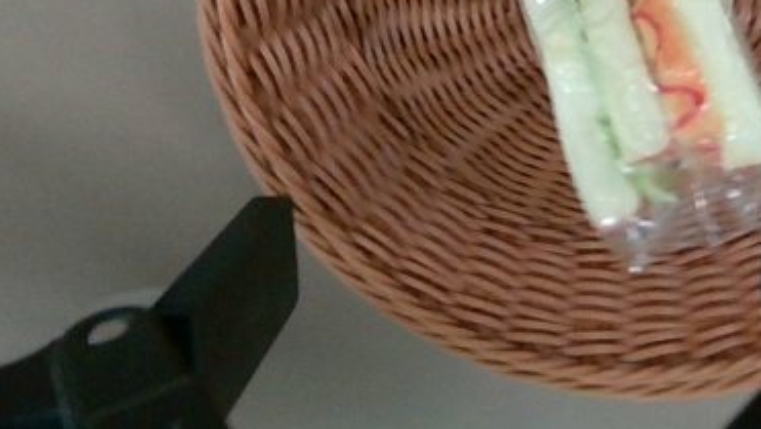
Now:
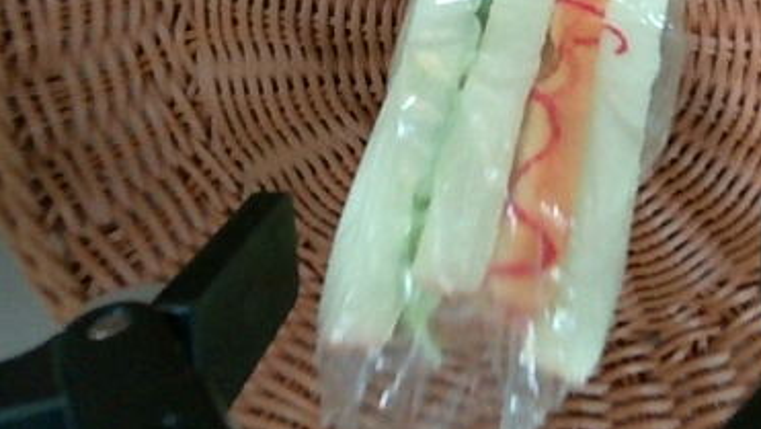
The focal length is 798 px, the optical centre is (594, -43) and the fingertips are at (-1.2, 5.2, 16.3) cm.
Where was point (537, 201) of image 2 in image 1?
[670, 73]
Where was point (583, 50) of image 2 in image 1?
out of view
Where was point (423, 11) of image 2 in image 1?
[534, 12]
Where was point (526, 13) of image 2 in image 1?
out of view
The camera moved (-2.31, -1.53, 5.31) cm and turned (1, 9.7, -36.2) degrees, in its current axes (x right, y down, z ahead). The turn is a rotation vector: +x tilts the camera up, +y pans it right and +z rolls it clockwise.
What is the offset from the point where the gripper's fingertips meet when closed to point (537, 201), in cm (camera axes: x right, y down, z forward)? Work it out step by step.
Match in image 1: (670, 73)
Lens distortion: small
With the camera's turn undone = (670, 73) rotated by (-1, -9.7, 36.2) degrees = (455, 68)
Disparity in y = 68 - 201 = -133 px
Pixels from centre = 68 - (-43) = 111 px
Depth = (focal length * move down - pixels from centre * move ahead) / disparity = (798 * (-1.53) - 111 * 5.31) / (-133) = (-1220.94 - 589.41) / (-133) = -1810.35 / (-133) = 13.6 cm
Right of the camera = (x - centre x) * depth / focal length = (537 - 594) * 13.6 / 798 = -1.0 cm
Down from the camera = (y - centre y) * depth / focal length = (201 - (-43)) * 13.6 / 798 = 4.2 cm
From the fingertips = (right, down, depth) - fingertips = (-1.0, 4.2, 13.6) - (-1.2, 5.2, 16.3) = (0.2, -1.0, -2.7) cm
If I closed now, would that point be between the fingertips? maybe
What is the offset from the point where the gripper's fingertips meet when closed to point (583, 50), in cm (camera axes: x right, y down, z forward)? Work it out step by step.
Match in image 1: out of view, so can't triangulate
Depth by eye: about 15.1 cm
Right of the camera = (x - centre x) * depth / focal length = (583 - 594) * 15.1 / 798 = -0.2 cm
Down from the camera = (y - centre y) * depth / focal length = (50 - (-43)) * 15.1 / 798 = 1.8 cm
From the fingertips = (right, down, depth) - fingertips = (-0.2, 1.8, 15.1) - (-1.2, 5.2, 16.3) = (1.0, -3.4, -1.2) cm
If I closed now, would that point be between the fingertips? no
